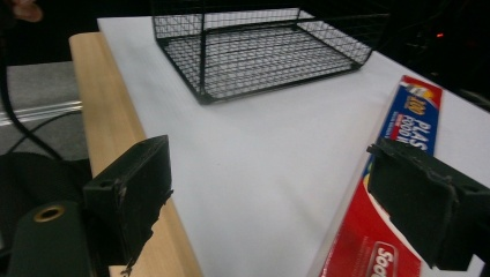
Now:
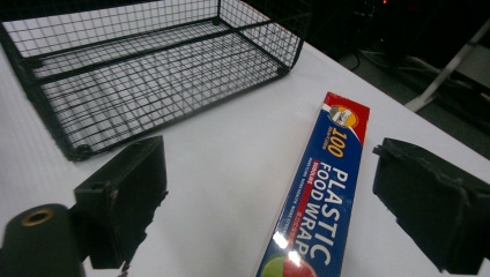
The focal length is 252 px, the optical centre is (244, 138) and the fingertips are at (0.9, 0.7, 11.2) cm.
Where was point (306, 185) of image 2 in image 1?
[394, 127]
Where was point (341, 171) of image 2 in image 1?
[423, 122]
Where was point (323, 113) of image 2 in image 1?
[400, 87]
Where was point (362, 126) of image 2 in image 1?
[437, 99]
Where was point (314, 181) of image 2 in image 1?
[401, 125]
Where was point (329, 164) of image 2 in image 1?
[412, 117]
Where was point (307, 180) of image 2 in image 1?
[395, 123]
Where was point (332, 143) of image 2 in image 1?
[412, 106]
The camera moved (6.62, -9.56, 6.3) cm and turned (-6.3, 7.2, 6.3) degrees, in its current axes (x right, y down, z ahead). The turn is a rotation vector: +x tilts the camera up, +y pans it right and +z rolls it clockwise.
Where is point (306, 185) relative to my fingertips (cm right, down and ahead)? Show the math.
Match in image 1: (394, 127)
Lens distortion: small
Without the rotation = (394, 127) rotated by (6.3, -7.2, -6.3) degrees = (352, 87)
Shift in y = 87 - 185 = -98 px
Pixels from centre = 87 - 138 = -51 px
Depth = (focal length × move down - pixels from centre × move ahead) / shift = (252 × (-9.56) - (-51) × 6.3) / (-98) = (-2409.12 - (-321.3)) / (-98) = -2087.82 / (-98) = 21.3 cm
Right of the camera = (x - centre x) × depth / focal length = (306 - 244) × 21.3 / 252 = 5.2 cm
Down from the camera = (y - centre y) × depth / focal length = (185 - 138) × 21.3 / 252 = 4.0 cm
From the fingertips = (right, down, depth) - fingertips = (5.2, 4.0, 21.3) - (0.9, 0.7, 11.2) = (4.3, 3.3, 10.1) cm
Is that point where the fingertips would close? no
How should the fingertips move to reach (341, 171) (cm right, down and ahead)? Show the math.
Match in image 1: (423, 122)
Lens distortion: small
Without the rotation = (423, 122) rotated by (6.3, -7.2, -6.3) degrees = (377, 79)
Shift in y = 79 - 171 = -92 px
Pixels from centre = 79 - 138 = -59 px
Depth = (focal length × move down - pixels from centre × move ahead) / shift = (252 × (-9.56) - (-59) × 6.3) / (-92) = (-2409.12 - (-371.7)) / (-92) = -2037.42 / (-92) = 22.1 cm
Right of the camera = (x - centre x) × depth / focal length = (341 - 244) × 22.1 / 252 = 8.5 cm
Down from the camera = (y - centre y) × depth / focal length = (171 - 138) × 22.1 / 252 = 2.9 cm
From the fingertips = (right, down, depth) - fingertips = (8.5, 2.9, 22.1) - (0.9, 0.7, 11.2) = (7.6, 2.2, 10.9) cm
Is that point where the fingertips would close? no
